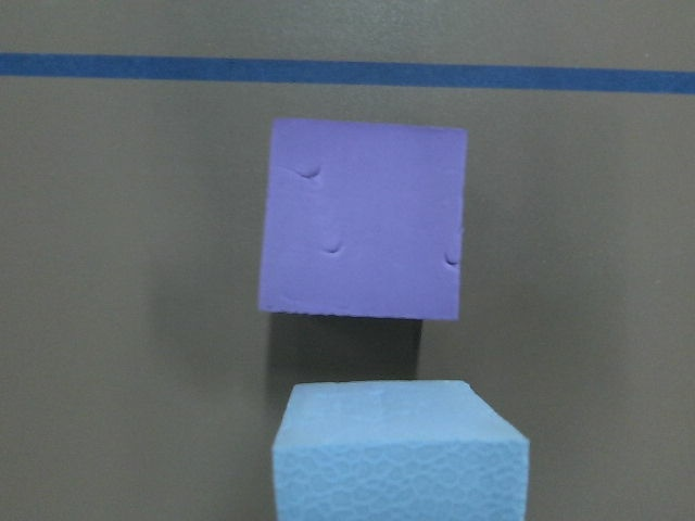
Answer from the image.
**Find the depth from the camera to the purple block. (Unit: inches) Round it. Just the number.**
6

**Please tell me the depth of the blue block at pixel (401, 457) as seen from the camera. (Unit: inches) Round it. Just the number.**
4

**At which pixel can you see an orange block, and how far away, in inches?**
Not visible

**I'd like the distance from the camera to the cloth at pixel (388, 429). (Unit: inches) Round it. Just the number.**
Not in the image

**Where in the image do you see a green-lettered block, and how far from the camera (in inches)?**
Not in the image

